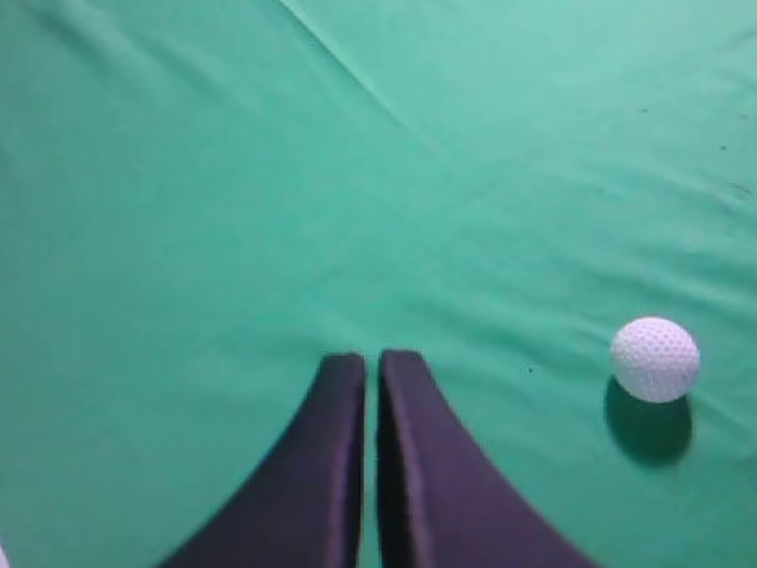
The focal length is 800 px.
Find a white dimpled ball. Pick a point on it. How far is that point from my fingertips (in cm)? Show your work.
Where the fingertips would meet: pixel (375, 414), depth ≈ 12.0 cm
White dimpled ball: pixel (656, 356), depth ≈ 36.2 cm
Ahead = object depth - fingertip depth = 36.2 - 12.0 = 24.2 cm
Right of the fingertips ≈ 13.1 cm
Down from the fingertips ≈ 3.7 cm
Total distance = √(ahead² + right² + down²) = √(24.2² + 13.1² + 3.7²) = 27.8 cm
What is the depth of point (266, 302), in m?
0.429
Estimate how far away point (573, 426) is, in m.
0.381
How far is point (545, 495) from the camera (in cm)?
36.0
